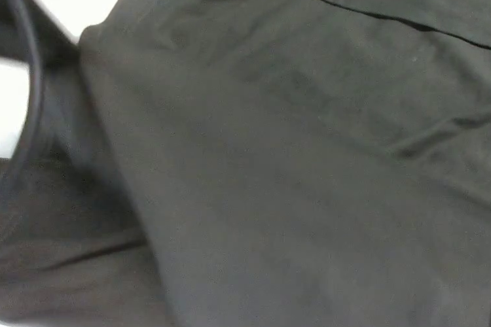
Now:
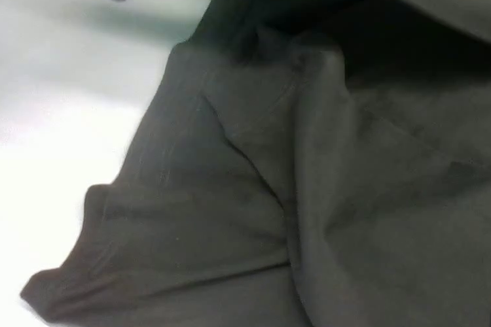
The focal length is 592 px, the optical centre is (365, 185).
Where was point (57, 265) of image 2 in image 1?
out of view
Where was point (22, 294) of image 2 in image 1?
out of view
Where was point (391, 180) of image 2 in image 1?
[300, 147]
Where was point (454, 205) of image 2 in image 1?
[361, 167]
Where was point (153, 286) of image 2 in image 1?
[52, 256]
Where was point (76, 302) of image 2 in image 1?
out of view
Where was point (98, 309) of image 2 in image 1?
out of view
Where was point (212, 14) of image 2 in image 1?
out of view
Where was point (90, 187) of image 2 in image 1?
out of view
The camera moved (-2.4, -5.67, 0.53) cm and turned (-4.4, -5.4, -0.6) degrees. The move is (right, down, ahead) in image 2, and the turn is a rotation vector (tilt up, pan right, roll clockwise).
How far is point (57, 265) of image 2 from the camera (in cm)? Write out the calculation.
Match in image 1: out of view, so can't triangulate
Depth by eye: about 44.8 cm
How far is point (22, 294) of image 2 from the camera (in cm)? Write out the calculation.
Match in image 1: out of view, so can't triangulate
Depth by eye: about 44.2 cm
